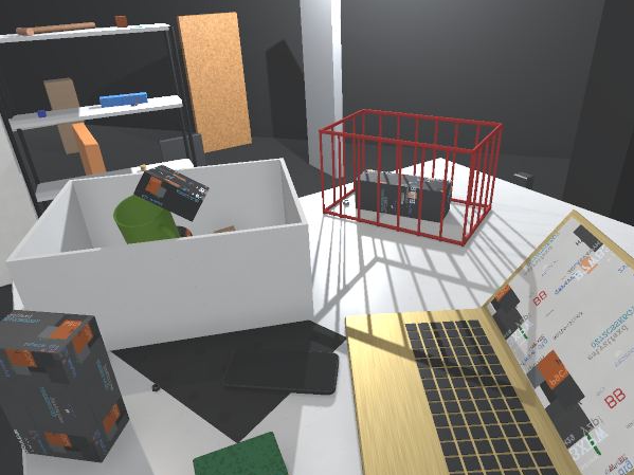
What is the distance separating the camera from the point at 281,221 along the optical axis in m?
0.986

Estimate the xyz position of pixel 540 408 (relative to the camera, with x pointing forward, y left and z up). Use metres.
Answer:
(0.557, -0.265, -0.203)

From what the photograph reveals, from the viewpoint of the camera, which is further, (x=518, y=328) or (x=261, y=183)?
(x=261, y=183)

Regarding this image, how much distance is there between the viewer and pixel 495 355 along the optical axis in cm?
64.1

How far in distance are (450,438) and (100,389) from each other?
398mm

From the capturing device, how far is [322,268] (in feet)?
2.900

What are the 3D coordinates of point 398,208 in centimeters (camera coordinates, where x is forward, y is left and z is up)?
(97.2, -16.9, 5.9)

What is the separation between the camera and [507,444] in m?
0.520

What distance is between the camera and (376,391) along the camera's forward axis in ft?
1.959

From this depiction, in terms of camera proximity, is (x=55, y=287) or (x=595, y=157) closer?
(x=55, y=287)

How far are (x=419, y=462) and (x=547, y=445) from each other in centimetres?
14.5

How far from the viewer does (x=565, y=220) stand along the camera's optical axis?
66.2cm

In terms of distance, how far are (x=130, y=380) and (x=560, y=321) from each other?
0.575 m

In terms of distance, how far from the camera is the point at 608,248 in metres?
0.576

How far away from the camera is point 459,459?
0.507m

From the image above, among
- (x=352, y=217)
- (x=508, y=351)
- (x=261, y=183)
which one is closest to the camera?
(x=508, y=351)

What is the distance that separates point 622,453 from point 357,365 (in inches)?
12.09
